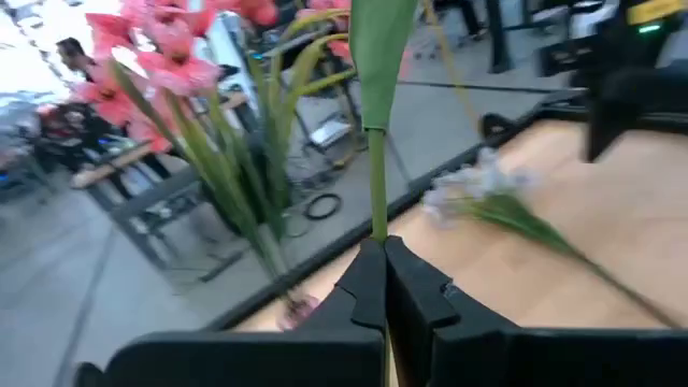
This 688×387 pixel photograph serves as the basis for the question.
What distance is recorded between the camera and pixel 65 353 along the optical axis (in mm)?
2231

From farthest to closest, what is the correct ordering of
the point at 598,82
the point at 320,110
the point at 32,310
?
the point at 320,110 → the point at 32,310 → the point at 598,82

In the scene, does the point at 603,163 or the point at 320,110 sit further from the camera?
the point at 320,110

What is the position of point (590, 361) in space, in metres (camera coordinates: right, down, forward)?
(0.025, 0.017, 0.035)

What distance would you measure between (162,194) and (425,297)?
2.79m

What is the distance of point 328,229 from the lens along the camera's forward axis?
2347 millimetres

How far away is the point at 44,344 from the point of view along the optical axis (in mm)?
2401

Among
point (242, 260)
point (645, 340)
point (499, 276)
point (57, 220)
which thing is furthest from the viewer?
point (57, 220)

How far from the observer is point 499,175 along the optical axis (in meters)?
0.51

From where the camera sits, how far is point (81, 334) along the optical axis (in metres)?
2.34

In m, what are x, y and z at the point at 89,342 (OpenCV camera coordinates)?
(-1.669, 0.947, 2.231)

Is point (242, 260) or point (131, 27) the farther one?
point (242, 260)

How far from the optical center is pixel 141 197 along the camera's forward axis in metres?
2.50

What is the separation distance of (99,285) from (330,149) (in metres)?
2.27

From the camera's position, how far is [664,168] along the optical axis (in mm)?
457

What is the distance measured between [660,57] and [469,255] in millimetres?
283

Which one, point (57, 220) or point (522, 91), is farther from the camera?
point (57, 220)

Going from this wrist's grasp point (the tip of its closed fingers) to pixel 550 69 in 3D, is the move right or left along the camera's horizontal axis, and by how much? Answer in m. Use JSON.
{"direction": "right", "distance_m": 0.199}

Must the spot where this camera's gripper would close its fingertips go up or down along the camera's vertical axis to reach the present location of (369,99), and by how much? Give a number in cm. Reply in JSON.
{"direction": "up", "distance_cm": 4.8}

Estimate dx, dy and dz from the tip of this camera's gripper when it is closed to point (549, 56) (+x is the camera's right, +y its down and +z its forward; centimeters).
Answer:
(19.7, -16.2, 24.3)

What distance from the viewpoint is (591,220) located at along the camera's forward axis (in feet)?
1.42

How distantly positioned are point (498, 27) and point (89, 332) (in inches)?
166.84

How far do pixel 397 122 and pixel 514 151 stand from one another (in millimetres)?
2934

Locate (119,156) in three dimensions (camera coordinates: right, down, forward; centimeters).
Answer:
(-158.7, -28.0, 241.0)

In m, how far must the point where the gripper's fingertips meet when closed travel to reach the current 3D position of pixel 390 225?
0.48

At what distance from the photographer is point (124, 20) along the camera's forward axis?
22.0 centimetres

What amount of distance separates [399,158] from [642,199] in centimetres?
241.9
